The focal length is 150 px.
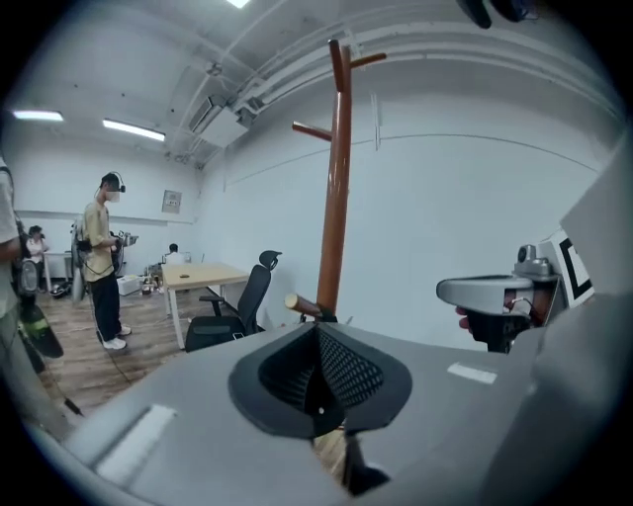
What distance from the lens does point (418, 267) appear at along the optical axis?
907 mm

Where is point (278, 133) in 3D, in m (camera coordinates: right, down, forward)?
(-0.516, -1.592, 1.675)

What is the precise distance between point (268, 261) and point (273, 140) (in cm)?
168.4

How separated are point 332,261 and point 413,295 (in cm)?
101.2

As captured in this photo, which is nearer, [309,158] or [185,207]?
[309,158]

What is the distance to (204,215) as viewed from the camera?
9.435 ft

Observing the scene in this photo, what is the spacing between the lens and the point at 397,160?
972mm

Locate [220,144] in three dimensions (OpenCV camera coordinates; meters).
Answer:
(-1.704, -1.890, 2.026)

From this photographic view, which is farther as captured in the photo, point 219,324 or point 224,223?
point 224,223

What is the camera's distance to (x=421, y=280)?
0.893m

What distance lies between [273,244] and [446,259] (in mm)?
1583

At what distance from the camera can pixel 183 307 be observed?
1882mm

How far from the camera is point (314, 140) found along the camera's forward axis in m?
1.371

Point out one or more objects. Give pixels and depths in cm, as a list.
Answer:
- peg (301, 302): 14.5 cm
- coat rack (338, 178): 19.2 cm

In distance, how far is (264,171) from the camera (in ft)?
5.810

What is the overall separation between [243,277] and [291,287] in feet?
2.154

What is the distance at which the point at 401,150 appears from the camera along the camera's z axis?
0.950 metres

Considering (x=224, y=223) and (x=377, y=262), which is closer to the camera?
(x=377, y=262)
